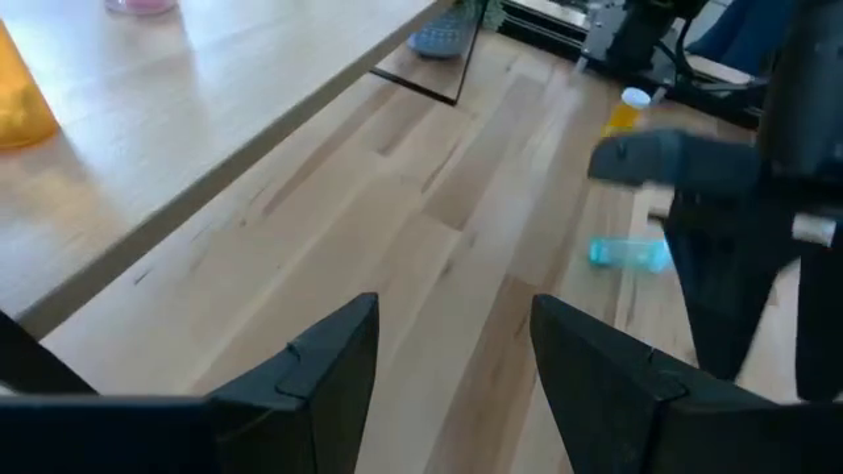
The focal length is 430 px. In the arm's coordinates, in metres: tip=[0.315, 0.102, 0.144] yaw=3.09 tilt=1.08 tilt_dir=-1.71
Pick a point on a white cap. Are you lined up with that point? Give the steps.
White cap: at (636, 99)
Going straight down, the gripper lands at: (393, 471)
Offset right in the picture ~ 0.217 m
Offset up in the picture ~ 0.324 m
Picture right, in the arm's axes = (cos(yaw), sin(yaw)) = (cos(3.09), sin(3.09)) = (-0.999, 0.052)
Picture up, in the arm's axes = (-sin(yaw), cos(yaw)) = (-0.052, -0.999)
Move = offset right * picture right + offset up * picture up = 0.217 * (-0.999, 0.052) + 0.324 * (-0.052, -0.999) = (-0.234, -0.312) m
New position = tip + move = (0.315, 0.102) + (-0.234, -0.312) = (0.081, -0.210) m
Length of the move = sqrt((-0.234)**2 + (-0.312)**2) = 0.390 m
Lined up (within 0.02 m)? 0.390 >= 0.02, so no
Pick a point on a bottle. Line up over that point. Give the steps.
Bottle: at (28, 120)
Going straight down, the gripper lands at: (393, 471)
Offset right in the picture ~ -0.136 m
Offset up in the picture ~ 0.057 m
Picture right, in the arm's axes = (cos(yaw), sin(yaw)) = (cos(3.09), sin(3.09)) = (-0.999, 0.052)
Picture up, in the arm's axes = (-sin(yaw), cos(yaw)) = (-0.052, -0.999)
Move = offset right * picture right + offset up * picture up = -0.136 * (-0.999, 0.052) + 0.057 * (-0.052, -0.999) = (0.133, -0.064) m
New position = tip + move = (0.315, 0.102) + (0.133, -0.064) = (0.448, 0.038) m
Length of the move = sqrt(0.133**2 + (-0.064)**2) = 0.148 m
Lined up to begin with (within 0.02 m)? 0.148 >= 0.02, so no
